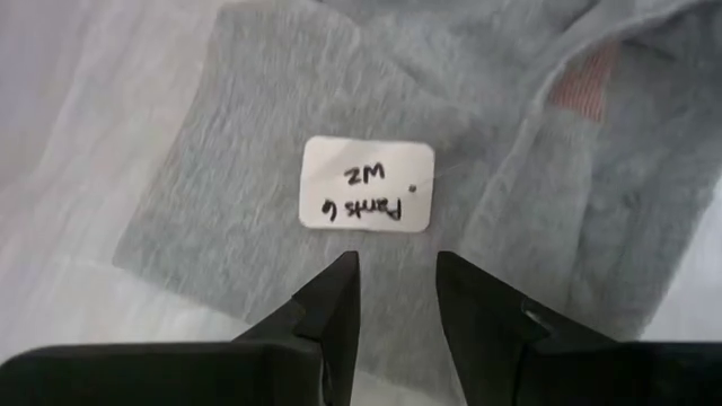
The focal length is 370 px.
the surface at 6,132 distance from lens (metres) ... 0.16
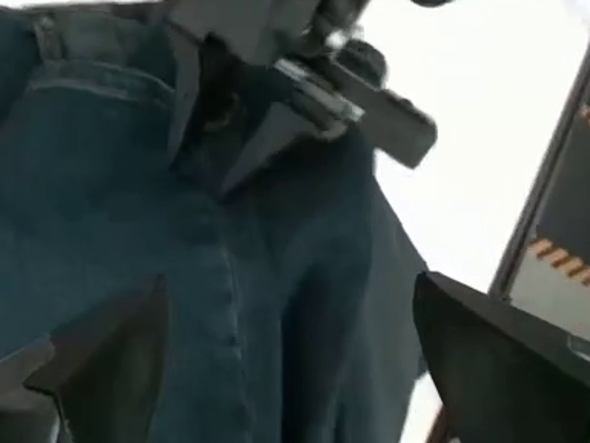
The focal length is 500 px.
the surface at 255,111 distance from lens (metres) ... 0.30
